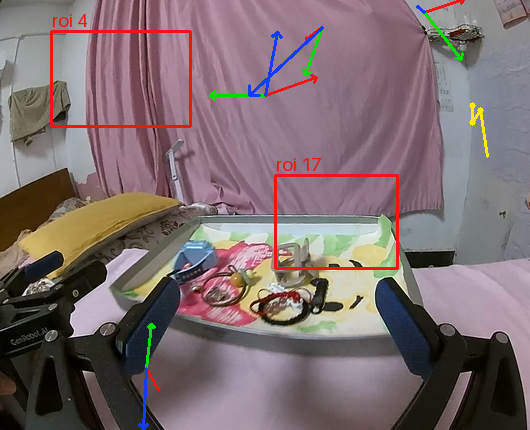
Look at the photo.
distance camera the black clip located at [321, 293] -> 24.7 cm
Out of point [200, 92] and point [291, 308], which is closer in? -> point [291, 308]
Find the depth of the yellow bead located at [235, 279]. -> 27.6 cm
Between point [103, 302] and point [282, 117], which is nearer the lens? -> point [103, 302]
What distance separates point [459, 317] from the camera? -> 16.3 cm
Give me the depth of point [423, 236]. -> 111.3 cm
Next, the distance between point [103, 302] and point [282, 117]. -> 109.0 cm
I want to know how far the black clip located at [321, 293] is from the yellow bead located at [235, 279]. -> 10.3 cm
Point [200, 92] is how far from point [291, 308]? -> 126.5 cm
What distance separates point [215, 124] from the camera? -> 120.4 cm
